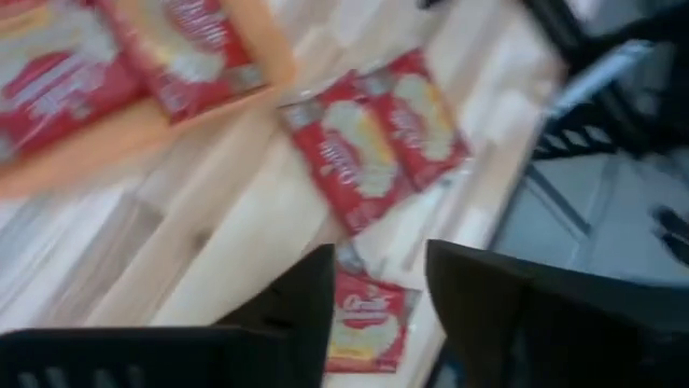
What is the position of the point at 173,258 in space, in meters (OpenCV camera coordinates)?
(-0.162, 0.056, 0.324)

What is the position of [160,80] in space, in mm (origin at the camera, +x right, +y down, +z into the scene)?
(-154, -97, 285)

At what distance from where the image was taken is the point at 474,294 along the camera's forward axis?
2.79 inches

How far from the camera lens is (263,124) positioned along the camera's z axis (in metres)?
0.38

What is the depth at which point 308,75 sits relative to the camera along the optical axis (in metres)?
0.41

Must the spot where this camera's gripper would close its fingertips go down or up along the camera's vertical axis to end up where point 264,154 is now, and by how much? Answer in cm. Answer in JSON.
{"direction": "up", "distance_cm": 6.6}

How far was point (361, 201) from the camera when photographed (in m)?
0.40

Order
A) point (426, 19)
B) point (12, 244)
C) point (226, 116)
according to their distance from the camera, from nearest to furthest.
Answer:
point (12, 244)
point (226, 116)
point (426, 19)

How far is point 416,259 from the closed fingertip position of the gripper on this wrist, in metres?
0.37

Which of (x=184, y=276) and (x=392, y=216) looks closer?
(x=184, y=276)

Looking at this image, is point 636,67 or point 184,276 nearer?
point 184,276

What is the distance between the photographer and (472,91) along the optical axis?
514mm

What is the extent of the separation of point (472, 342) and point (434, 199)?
0.43 metres

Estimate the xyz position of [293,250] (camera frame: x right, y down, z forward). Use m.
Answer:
(-0.059, 0.057, 0.382)

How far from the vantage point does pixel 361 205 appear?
1.316 ft

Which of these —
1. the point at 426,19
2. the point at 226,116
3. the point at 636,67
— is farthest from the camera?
the point at 636,67

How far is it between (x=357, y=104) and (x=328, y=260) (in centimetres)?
35.0

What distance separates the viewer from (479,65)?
1.718 ft

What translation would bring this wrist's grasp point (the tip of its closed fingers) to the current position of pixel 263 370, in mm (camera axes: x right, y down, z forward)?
(-22, 5, -62)

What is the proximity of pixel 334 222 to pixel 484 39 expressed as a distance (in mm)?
376

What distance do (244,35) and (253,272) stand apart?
9.21 inches

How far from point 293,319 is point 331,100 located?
1.202 feet

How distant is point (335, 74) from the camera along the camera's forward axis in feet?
1.40

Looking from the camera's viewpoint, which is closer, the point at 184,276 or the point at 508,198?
the point at 184,276

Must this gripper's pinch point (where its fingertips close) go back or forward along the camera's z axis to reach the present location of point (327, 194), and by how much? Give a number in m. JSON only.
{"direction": "forward", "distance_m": 0.276}

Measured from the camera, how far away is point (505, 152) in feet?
1.77

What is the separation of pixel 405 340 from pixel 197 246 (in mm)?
278
